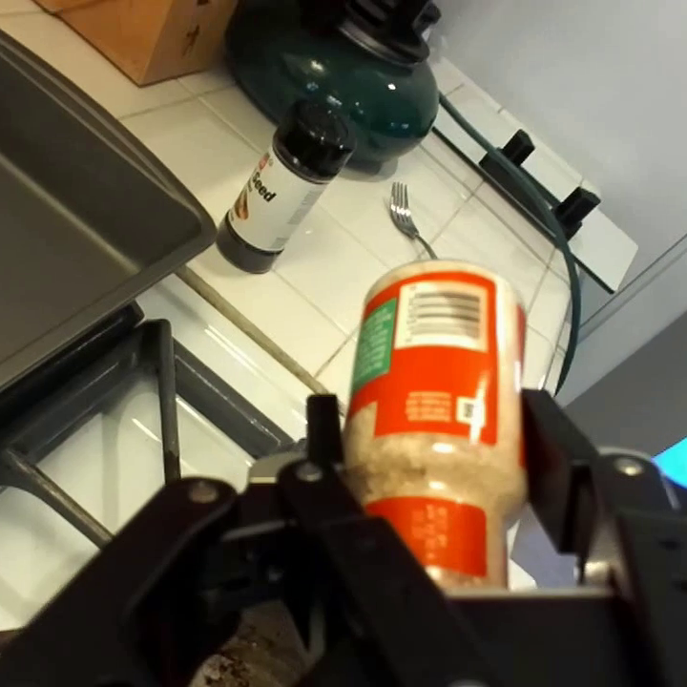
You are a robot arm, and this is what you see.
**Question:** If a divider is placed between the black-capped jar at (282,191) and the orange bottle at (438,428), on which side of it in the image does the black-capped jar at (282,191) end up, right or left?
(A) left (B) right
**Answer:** A

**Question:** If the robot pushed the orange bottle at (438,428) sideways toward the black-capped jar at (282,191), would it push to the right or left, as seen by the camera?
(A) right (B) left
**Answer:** B

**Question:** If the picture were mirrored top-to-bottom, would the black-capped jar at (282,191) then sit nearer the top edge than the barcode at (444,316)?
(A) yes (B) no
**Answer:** B

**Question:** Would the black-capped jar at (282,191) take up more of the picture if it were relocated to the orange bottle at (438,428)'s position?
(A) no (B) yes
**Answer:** B

